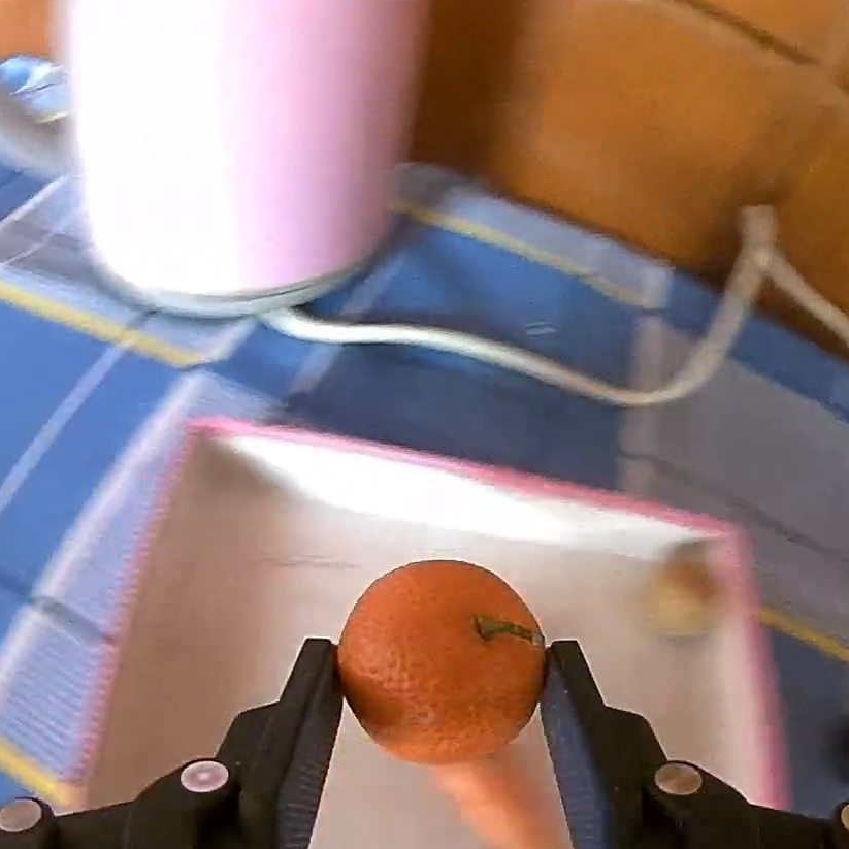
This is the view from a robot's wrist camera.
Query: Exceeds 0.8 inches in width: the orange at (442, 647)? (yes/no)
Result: Yes.
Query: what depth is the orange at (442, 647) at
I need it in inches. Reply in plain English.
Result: Approximately 4.0 inches.
